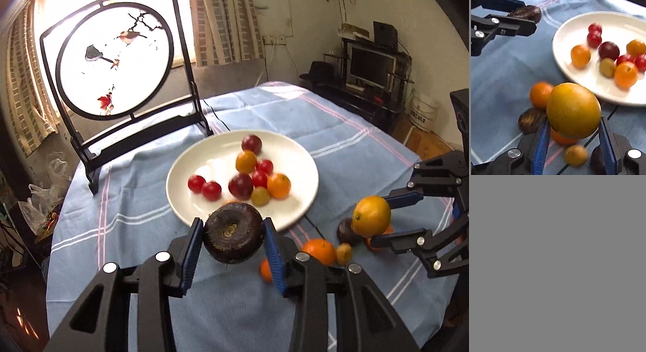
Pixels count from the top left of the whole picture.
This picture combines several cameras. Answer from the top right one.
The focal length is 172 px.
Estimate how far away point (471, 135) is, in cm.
19.5
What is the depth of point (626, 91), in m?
0.258
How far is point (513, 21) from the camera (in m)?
0.149
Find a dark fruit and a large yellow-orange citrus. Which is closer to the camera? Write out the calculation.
Dark fruit: at (526, 12), depth ≈ 17.0 cm
Large yellow-orange citrus: at (573, 109), depth ≈ 10.6 cm
Compare the depths: 10.6 < 17.0
Answer: large yellow-orange citrus
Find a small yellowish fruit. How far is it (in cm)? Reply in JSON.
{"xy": [576, 155], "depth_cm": 17.6}
